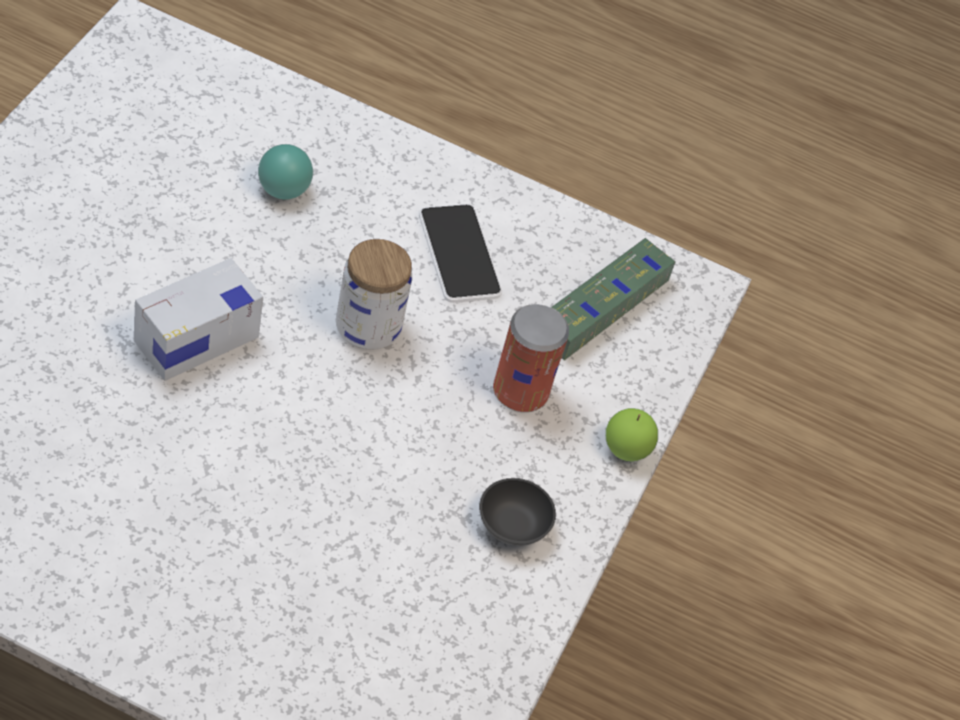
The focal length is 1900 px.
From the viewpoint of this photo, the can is 2.08 m away.
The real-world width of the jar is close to 0.08 m.
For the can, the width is 0.06 m.
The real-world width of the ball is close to 0.06 m.
